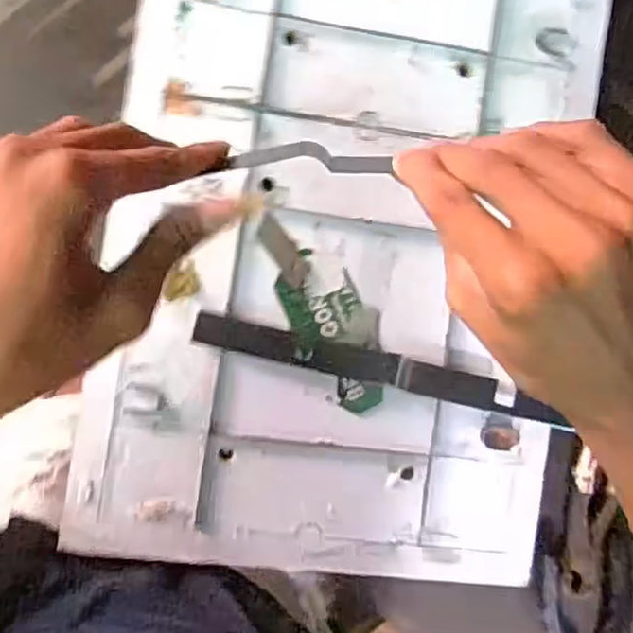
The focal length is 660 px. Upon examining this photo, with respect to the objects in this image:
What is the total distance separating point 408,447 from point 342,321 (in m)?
0.104

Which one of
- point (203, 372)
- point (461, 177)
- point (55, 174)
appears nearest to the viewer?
point (55, 174)

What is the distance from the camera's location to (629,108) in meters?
0.507

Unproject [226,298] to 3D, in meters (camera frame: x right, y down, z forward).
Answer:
(-0.062, -0.015, 0.458)

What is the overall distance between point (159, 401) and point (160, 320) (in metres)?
0.056

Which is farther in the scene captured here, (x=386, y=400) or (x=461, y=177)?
(x=386, y=400)

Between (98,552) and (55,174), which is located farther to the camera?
(98,552)

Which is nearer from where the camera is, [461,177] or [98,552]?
[461,177]

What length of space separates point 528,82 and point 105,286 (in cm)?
36.5

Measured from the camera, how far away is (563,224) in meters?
0.215

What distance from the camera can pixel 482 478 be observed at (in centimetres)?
51.3

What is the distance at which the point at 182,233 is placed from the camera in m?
0.250

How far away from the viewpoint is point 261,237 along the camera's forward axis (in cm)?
45.6

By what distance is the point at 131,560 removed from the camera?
49.0 centimetres

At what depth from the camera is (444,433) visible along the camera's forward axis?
503 millimetres

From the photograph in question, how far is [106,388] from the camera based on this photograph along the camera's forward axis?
463 millimetres

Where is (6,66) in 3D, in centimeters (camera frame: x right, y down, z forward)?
(-20.9, -16.8, 41.4)

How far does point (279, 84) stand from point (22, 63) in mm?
175

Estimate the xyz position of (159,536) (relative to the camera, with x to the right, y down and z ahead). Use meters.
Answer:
(-0.108, 0.144, 0.486)

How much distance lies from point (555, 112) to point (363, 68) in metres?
0.148

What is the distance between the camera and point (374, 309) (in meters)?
0.475

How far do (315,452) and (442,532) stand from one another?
0.364 ft

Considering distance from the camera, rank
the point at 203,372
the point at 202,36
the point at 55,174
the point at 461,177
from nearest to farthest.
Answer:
the point at 55,174, the point at 461,177, the point at 202,36, the point at 203,372
